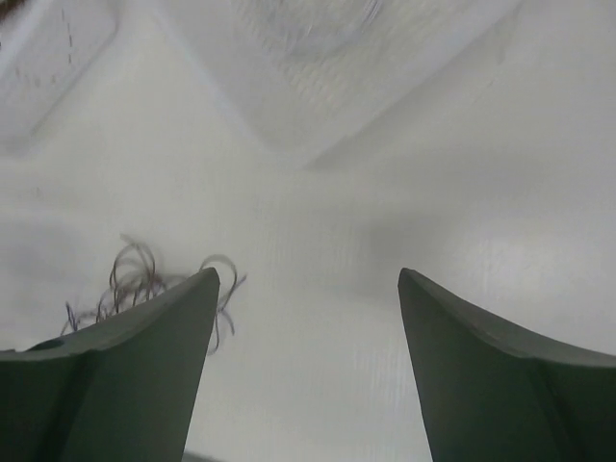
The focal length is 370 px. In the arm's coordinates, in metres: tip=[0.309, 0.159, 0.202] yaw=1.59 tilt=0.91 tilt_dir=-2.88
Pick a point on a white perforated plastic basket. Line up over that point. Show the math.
White perforated plastic basket: at (52, 38)
Where the gripper would land: (377, 248)
Error right in the picture ≈ -0.315 m
Error up in the picture ≈ 0.212 m
Picture right, in the arm's axes = (cos(yaw), sin(yaw)) = (cos(1.59), sin(1.59)) = (-0.019, 1.000)
Picture up, in the arm's axes = (-sin(yaw), cos(yaw)) = (-1.000, -0.019)
Move = error right * picture right + error up * picture up = -0.315 * (-0.019, 1.000) + 0.212 * (-1.000, -0.019) = (-0.206, -0.319) m
Target = tip + move = (0.309, 0.159) + (-0.206, -0.319) = (0.103, -0.160) m
Length of the move = sqrt((-0.206)^2 + (-0.319)^2) = 0.380 m
Lined up before moving (within 0.02 m)? 0.380 >= 0.02, so no
